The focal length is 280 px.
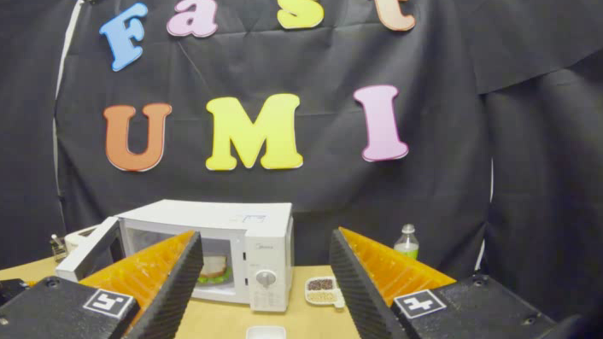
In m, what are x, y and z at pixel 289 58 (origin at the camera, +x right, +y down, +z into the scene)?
(-0.035, -0.435, 0.873)

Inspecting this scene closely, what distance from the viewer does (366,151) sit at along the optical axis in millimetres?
856

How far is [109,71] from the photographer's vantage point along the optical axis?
82.9 cm

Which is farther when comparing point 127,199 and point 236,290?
point 127,199

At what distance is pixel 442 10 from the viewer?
80.6 cm

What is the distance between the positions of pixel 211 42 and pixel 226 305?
0.99m

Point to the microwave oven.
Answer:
(213, 248)

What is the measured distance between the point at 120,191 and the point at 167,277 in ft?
3.37

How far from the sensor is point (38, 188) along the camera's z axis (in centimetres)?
72.9

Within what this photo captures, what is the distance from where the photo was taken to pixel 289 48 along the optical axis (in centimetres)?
87.0

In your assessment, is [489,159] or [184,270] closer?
[184,270]

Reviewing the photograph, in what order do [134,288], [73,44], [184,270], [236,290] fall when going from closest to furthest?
[134,288] < [184,270] < [236,290] < [73,44]

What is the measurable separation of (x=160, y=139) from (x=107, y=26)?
647mm

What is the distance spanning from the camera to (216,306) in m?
0.57

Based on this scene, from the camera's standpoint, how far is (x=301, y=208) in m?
0.87

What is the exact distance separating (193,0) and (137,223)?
1.00m

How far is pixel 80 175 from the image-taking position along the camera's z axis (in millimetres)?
828

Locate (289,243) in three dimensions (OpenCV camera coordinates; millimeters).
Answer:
(-22, 185, 576)
